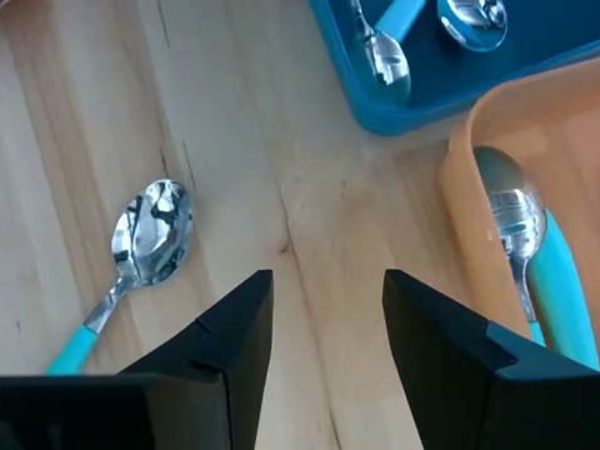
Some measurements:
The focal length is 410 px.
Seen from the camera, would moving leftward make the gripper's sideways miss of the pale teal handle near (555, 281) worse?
Yes.
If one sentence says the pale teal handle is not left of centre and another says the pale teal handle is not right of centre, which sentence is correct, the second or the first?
The first.
